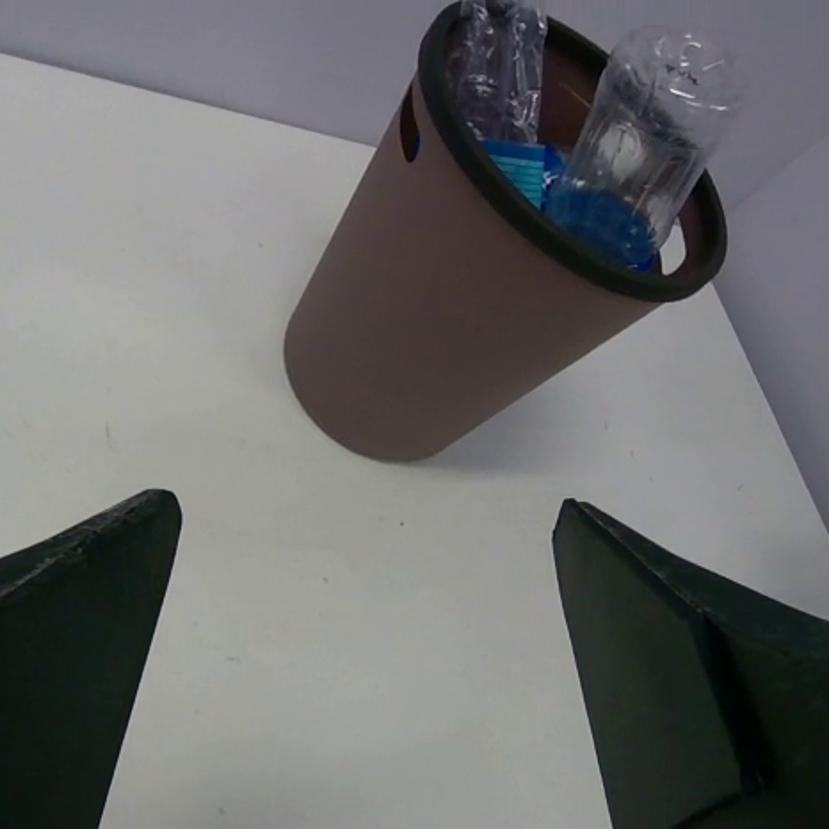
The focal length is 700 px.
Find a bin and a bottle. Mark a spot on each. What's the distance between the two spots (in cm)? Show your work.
Bin: pixel (449, 297), depth ≈ 35.4 cm
Bottle: pixel (669, 88), depth ≈ 28.9 cm
Gap in the image plane ≈ 11.5 cm
Depth gap = 35.4 - 28.9 = 6.5 cm
Distance = √(gap in the image plane² + depth gap²) = √(11.5² + 6.5²) = 13.2 cm
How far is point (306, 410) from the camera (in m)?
0.49
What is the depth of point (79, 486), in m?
0.40
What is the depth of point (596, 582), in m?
0.12
